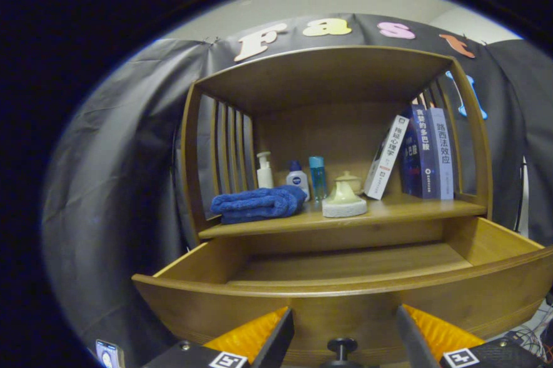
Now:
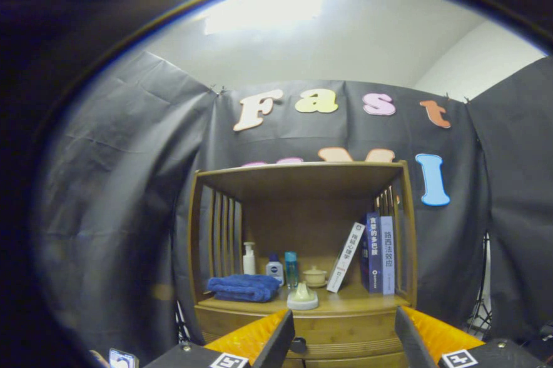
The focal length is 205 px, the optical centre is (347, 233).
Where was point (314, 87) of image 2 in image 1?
[321, 18]
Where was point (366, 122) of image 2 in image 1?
[385, 42]
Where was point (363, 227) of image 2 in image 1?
[407, 120]
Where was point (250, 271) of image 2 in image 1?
[267, 185]
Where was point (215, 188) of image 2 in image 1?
[218, 97]
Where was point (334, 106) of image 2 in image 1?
[347, 29]
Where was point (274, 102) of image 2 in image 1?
[278, 33]
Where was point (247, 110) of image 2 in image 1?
[247, 44]
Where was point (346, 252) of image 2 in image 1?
[389, 147]
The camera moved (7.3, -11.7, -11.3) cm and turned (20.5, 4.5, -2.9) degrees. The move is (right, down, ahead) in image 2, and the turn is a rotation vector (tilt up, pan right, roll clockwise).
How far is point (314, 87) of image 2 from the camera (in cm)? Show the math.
Match in image 1: (321, 18)
Lens distortion: too large to triangulate
Depth by eye ≈ 96.2 cm
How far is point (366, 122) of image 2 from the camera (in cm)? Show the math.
Match in image 1: (385, 42)
Lens distortion: too large to triangulate
Depth by eye ≈ 93.8 cm
